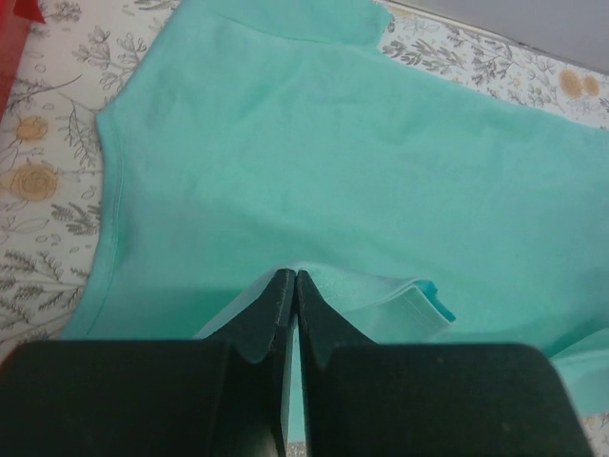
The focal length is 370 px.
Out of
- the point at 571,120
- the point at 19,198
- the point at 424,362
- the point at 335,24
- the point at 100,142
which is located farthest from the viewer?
the point at 571,120

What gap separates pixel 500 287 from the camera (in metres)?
0.377

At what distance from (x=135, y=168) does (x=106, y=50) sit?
9.8 centimetres

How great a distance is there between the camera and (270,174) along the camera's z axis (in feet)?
1.037

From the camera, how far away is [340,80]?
0.357 metres

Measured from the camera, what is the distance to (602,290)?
0.427m

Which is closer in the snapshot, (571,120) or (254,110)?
(254,110)

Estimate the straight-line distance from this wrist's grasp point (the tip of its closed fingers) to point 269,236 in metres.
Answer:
0.159

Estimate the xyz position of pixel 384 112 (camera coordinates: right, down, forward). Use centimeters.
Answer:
(8.7, -11.8, 36.8)

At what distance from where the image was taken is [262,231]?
0.305 meters

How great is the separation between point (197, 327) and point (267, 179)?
131 mm

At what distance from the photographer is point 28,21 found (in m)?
0.269

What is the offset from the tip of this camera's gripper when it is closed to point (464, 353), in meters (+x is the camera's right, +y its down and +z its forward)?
(0.016, -0.007, -0.117)

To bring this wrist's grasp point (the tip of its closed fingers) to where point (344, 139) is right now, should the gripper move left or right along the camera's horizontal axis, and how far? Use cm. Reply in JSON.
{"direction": "right", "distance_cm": 4.6}

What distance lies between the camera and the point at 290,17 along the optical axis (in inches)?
13.83

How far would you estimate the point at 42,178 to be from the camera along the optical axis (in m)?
0.259

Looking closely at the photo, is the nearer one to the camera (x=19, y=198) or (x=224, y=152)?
(x=19, y=198)

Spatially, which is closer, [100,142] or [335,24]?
[100,142]

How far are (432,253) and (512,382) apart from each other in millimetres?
345

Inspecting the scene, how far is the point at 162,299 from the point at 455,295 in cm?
26.5

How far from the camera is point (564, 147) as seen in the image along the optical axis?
449 mm

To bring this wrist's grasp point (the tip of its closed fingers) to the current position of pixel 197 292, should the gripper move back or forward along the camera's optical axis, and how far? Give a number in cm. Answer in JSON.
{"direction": "forward", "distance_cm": 13.0}

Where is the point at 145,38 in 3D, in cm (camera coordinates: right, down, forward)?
(-12.4, -15.8, 30.1)

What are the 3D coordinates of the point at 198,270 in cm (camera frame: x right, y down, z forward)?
(-7.5, 2.9, 28.3)

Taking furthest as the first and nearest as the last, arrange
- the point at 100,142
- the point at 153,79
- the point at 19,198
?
the point at 153,79, the point at 100,142, the point at 19,198

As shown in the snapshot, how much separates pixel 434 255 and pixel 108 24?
0.344 meters

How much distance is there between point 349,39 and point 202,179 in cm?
21.0
